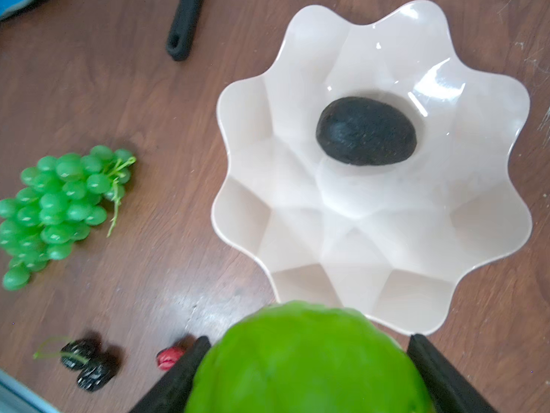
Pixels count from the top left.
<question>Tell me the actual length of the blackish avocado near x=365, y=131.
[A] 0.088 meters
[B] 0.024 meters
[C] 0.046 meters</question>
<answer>[A] 0.088 meters</answer>
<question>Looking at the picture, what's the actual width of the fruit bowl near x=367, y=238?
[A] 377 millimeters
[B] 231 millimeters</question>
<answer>[B] 231 millimeters</answer>
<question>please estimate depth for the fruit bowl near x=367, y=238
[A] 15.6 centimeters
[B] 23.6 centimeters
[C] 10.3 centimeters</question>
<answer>[B] 23.6 centimeters</answer>
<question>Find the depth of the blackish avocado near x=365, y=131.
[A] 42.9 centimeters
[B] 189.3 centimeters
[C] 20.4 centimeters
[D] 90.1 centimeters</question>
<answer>[C] 20.4 centimeters</answer>
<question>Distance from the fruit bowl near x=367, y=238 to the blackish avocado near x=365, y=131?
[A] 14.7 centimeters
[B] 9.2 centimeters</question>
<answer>[B] 9.2 centimeters</answer>
